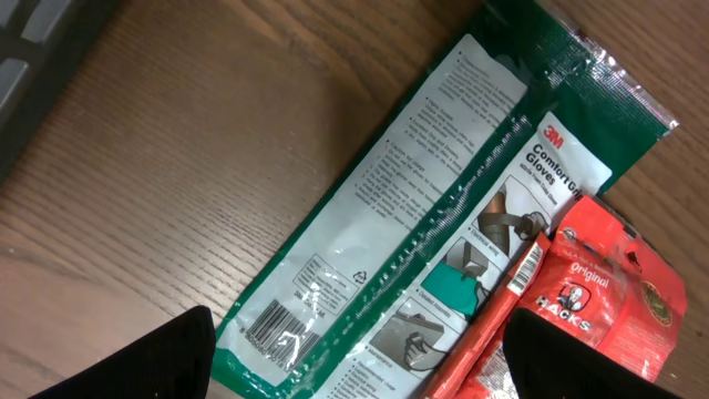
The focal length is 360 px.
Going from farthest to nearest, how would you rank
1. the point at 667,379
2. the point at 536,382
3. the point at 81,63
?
1. the point at 667,379
2. the point at 81,63
3. the point at 536,382

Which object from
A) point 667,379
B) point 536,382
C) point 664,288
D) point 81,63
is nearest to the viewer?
point 536,382

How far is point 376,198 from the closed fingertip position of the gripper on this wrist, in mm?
121

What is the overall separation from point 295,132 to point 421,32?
3.86 inches

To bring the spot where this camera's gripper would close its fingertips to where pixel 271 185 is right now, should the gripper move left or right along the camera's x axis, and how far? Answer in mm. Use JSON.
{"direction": "left", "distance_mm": 52}

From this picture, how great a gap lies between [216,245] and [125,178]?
0.066m

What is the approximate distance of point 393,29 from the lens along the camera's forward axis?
0.217 meters

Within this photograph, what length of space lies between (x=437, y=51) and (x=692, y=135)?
185 millimetres

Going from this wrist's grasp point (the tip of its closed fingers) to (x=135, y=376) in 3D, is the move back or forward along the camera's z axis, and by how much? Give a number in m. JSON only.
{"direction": "back", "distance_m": 0.029}

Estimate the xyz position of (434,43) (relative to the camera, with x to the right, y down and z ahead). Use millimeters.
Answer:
(47, -96, 220)

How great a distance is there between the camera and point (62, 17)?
0.527 ft

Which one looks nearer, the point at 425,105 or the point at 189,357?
the point at 189,357

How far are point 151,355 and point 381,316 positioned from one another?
162mm

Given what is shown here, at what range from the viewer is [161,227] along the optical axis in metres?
0.219

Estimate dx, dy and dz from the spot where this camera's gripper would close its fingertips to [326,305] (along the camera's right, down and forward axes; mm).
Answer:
(-18, 29, 119)

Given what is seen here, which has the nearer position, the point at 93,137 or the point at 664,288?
the point at 93,137

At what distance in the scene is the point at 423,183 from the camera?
211 mm

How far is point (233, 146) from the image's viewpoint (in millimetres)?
217

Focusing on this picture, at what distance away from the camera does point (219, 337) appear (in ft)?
0.715

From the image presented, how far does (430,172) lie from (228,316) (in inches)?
5.87

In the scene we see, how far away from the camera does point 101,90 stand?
20.8 centimetres

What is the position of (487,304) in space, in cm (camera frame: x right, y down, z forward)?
(8.0, 6.4, 22.1)

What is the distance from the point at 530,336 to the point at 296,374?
0.574 ft

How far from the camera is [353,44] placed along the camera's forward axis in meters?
0.216

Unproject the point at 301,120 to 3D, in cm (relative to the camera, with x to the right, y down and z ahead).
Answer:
(-3.4, -4.8, 21.8)

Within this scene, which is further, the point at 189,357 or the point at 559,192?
the point at 559,192

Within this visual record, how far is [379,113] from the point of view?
0.222 m
